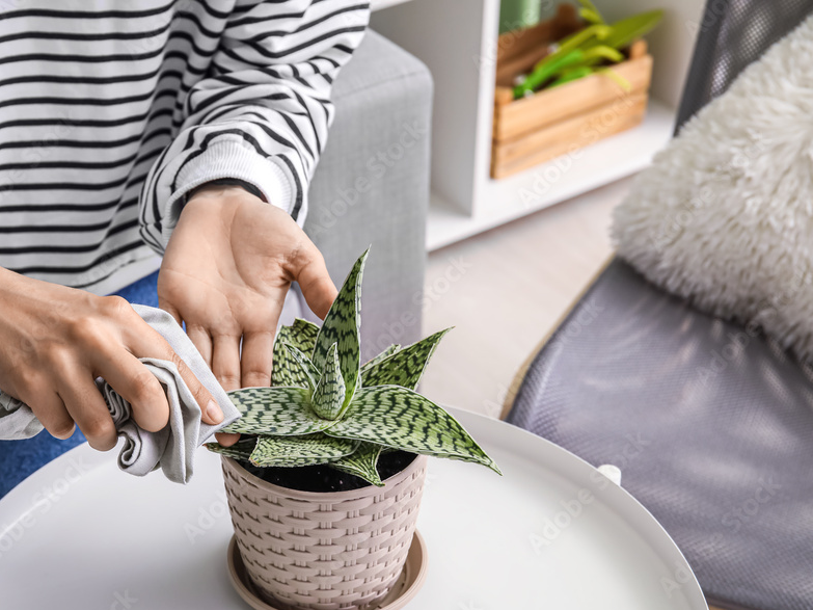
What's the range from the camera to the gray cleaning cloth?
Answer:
~887 mm.
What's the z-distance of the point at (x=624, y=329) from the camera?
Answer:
~1351 mm.
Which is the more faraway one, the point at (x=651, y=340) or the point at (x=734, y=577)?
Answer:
The point at (x=651, y=340).
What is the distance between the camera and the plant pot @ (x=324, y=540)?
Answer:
~881 mm.
